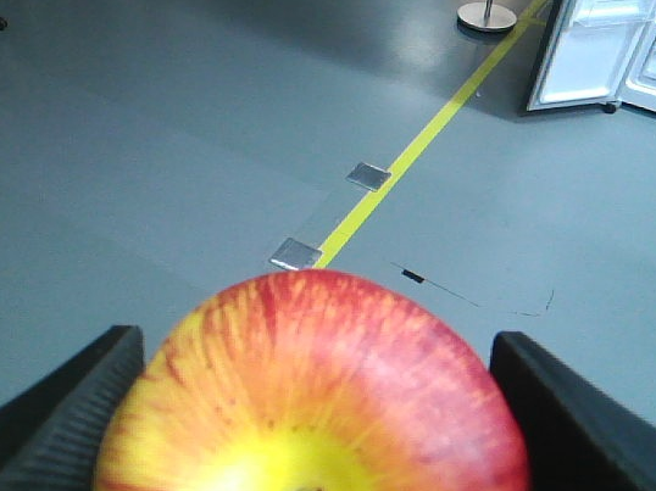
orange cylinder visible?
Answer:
No
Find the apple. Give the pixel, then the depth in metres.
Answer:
(316, 418), 0.09 m
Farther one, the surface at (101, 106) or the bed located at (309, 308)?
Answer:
There isn't a bed in this view.
